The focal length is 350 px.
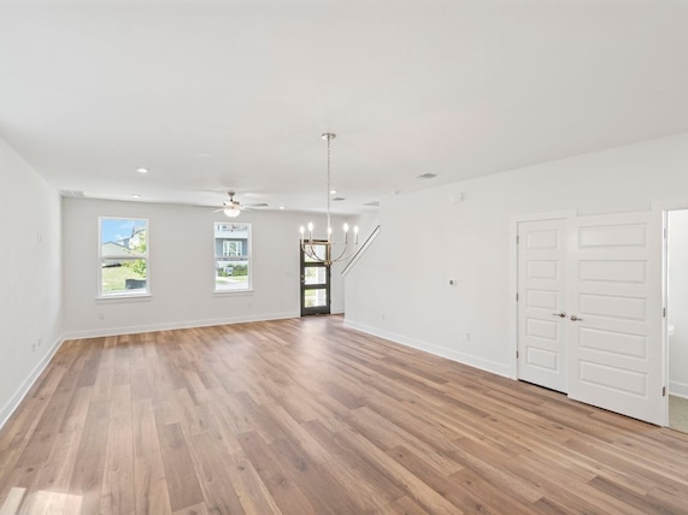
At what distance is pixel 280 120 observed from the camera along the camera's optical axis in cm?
288

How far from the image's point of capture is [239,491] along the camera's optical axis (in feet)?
7.62

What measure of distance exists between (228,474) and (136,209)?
6.38 m

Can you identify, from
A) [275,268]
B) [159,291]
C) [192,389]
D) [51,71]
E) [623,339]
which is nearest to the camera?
[51,71]

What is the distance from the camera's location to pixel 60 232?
6.44 meters

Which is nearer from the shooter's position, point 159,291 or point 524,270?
point 524,270

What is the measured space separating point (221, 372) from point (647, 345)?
4.88m

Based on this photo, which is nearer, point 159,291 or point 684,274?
point 684,274

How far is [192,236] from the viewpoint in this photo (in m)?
7.76

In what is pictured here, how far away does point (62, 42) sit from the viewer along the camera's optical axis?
5.93 feet

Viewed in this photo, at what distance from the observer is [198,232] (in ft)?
25.7

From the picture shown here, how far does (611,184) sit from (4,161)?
238 inches

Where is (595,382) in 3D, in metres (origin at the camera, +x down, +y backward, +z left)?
(1.32, -3.64, -2.67)

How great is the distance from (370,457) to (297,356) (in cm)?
295

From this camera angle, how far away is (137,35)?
5.74 feet

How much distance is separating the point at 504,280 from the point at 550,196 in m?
1.19

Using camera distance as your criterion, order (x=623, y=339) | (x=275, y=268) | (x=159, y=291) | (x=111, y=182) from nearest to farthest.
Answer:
1. (x=623, y=339)
2. (x=111, y=182)
3. (x=159, y=291)
4. (x=275, y=268)

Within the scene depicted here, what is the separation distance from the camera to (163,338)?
672 cm

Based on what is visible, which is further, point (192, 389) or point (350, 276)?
point (350, 276)

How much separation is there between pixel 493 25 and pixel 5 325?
473cm

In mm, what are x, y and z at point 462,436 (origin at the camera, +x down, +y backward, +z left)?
(1565, -3019, -1034)

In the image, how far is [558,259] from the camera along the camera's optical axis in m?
4.03

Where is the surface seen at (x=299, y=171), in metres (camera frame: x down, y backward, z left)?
(-1.14, -4.57, 0.59)
